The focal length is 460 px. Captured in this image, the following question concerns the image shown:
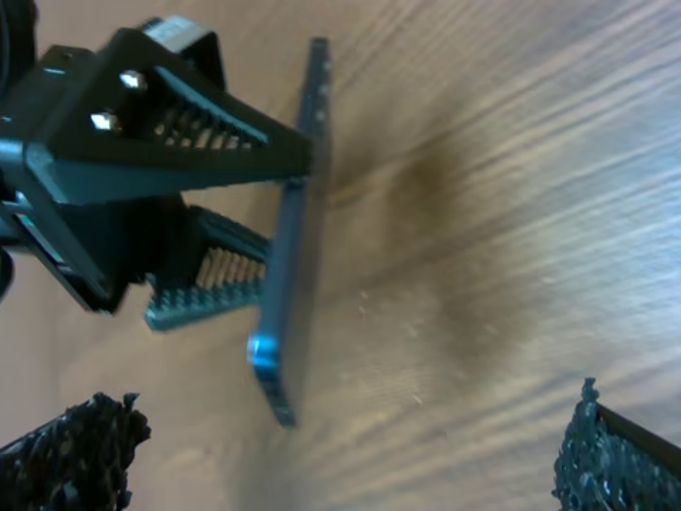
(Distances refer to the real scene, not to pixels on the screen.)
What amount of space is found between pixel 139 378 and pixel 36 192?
1.605ft

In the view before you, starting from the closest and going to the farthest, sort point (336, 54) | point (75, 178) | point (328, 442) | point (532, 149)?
1. point (75, 178)
2. point (532, 149)
3. point (328, 442)
4. point (336, 54)

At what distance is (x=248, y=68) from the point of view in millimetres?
452

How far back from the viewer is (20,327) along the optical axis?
0.794 meters

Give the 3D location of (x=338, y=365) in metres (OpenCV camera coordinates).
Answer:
(-0.001, 0.082, 0.343)

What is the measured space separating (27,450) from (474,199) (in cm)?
24.9

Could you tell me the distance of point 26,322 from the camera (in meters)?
0.803

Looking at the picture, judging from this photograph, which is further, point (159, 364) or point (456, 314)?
point (159, 364)

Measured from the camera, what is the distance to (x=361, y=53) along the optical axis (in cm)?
34.8

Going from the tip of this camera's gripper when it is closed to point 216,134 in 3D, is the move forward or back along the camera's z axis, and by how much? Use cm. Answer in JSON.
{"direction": "forward", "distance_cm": 6.2}

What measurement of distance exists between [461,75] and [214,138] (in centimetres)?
19.1

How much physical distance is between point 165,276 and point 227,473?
0.285 meters

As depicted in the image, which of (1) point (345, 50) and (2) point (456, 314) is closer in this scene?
(2) point (456, 314)

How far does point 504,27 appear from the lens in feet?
0.878

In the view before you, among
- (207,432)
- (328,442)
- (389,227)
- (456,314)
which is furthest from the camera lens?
(207,432)

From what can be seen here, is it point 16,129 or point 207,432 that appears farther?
point 207,432

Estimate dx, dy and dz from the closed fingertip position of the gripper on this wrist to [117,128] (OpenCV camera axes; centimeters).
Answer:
(-7.0, -7.3, 4.5)

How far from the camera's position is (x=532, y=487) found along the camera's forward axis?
0.785 ft

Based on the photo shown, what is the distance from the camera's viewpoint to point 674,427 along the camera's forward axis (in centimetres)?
19.9

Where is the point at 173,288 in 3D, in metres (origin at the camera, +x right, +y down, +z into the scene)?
(-0.078, 0.016, 0.217)

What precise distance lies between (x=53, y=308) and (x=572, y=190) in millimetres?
888

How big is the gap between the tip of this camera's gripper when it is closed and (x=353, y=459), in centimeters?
25.5

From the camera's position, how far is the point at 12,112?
0.468 ft

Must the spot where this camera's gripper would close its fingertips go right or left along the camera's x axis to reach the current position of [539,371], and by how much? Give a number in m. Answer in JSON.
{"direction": "right", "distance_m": 0.104}

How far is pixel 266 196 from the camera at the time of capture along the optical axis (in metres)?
0.419

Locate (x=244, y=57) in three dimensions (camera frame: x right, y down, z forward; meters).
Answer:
(-0.095, -0.198, 0.460)

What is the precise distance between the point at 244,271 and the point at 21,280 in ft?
2.575
